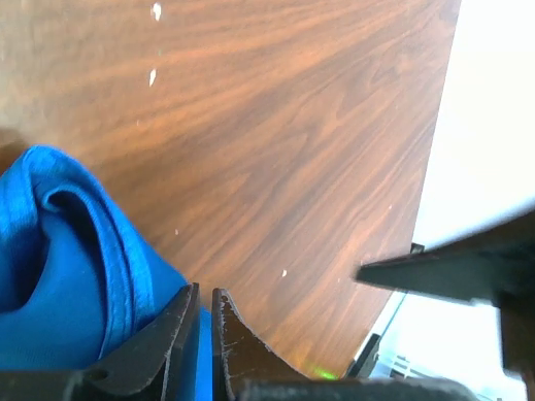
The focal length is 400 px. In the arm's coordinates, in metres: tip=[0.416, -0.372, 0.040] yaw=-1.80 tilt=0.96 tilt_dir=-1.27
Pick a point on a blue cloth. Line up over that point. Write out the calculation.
Blue cloth: pixel (40, 276)
Where the gripper would land: (157, 271)
Offset right in the image ~ -0.054 m
Offset up in the image ~ 0.029 m
Image right, in the arm's axes = (cos(yaw), sin(yaw)) = (cos(-1.80), sin(-1.80)) = (-0.227, -0.974)
Image up, in the arm's axes = (-sin(yaw), cos(yaw)) = (0.974, -0.227)
Move = offset right * image right + offset up * image up = -0.054 * (-0.227, -0.974) + 0.029 * (0.974, -0.227) = (0.041, 0.046) m
New position = tip + move = (0.416, -0.372) + (0.041, 0.046) = (0.457, -0.326) m
Length of the move = sqrt(0.041**2 + 0.046**2) = 0.062 m
Lined up to begin with (within 0.02 m)? 0.062 >= 0.02, so no
